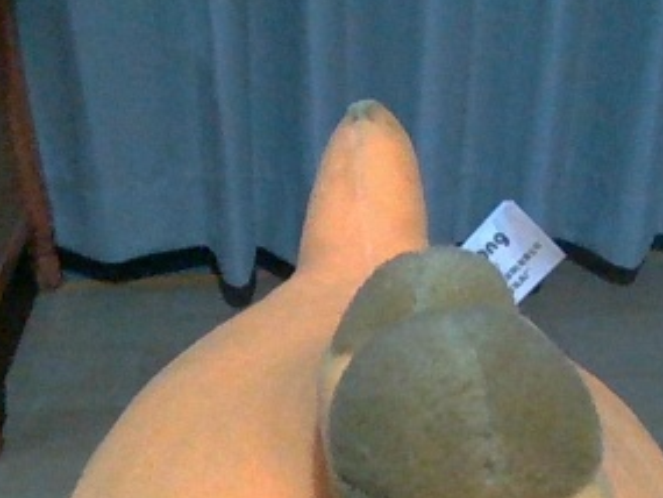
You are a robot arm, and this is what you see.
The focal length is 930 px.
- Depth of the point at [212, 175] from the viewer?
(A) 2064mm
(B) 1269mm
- B
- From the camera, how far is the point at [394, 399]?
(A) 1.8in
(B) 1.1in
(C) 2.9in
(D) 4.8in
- C
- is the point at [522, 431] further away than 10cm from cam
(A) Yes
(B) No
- B
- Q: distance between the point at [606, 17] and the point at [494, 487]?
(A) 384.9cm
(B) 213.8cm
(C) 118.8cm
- C
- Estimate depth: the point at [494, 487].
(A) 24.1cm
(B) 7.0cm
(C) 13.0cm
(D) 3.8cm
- B
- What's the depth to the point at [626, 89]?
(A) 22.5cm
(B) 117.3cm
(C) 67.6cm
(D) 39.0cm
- B
